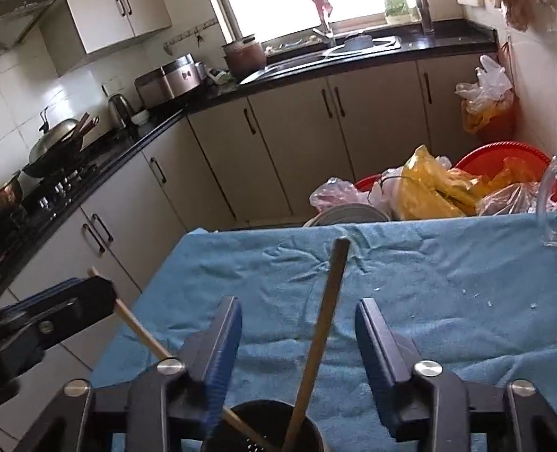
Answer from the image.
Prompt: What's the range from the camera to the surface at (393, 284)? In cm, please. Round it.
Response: 36 cm.

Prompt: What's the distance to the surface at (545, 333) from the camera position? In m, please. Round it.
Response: 0.23 m.

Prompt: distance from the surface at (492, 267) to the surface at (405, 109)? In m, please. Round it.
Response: 1.03 m.

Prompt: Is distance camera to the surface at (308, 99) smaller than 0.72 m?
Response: No.

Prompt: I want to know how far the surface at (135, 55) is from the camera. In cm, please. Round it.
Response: 180 cm.

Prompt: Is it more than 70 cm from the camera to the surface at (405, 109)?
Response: Yes.

